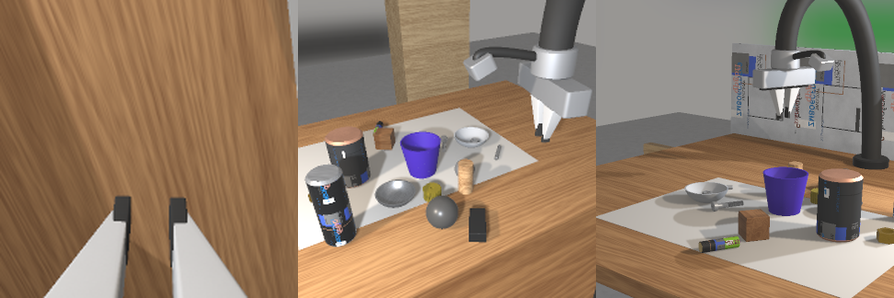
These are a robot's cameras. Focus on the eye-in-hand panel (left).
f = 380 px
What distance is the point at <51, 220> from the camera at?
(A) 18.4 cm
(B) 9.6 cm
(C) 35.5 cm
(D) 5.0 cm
C
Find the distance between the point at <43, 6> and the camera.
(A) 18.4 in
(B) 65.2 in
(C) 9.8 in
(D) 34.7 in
C
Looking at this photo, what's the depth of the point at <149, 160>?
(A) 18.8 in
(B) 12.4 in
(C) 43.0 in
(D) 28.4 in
B
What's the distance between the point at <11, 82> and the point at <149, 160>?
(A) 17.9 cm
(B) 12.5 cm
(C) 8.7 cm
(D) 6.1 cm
B
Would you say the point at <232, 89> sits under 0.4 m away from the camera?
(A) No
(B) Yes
B
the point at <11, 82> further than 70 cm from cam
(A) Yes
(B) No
B
